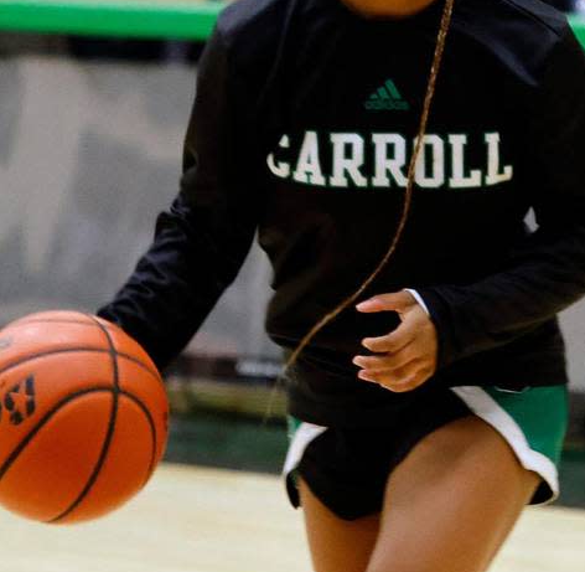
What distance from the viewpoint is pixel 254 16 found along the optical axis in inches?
249

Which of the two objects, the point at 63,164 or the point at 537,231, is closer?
the point at 537,231

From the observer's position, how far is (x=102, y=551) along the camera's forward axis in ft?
41.3

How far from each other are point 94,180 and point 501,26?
10072mm

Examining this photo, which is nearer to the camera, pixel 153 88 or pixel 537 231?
pixel 537 231

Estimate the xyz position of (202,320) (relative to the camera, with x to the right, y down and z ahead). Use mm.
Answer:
(-120, 46, 6562)

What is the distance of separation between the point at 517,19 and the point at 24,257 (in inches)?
405

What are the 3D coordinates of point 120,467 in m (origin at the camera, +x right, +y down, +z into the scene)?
(-0.22, 0.23, 6.39)

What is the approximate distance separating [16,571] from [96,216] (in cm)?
426

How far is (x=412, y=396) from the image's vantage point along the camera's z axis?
20.6 ft

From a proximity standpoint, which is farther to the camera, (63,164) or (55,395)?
(63,164)

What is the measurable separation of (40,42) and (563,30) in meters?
10.4

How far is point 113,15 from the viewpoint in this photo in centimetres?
1628

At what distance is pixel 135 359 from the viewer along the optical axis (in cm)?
642

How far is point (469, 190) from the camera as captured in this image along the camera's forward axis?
623 cm

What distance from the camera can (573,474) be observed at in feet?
47.7

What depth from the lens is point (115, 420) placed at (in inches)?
249

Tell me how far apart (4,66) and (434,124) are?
421 inches

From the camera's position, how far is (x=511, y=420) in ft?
20.6

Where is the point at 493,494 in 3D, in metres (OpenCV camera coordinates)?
(0.25, 0.26, 6.17)

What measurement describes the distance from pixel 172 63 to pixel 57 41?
2.07 feet
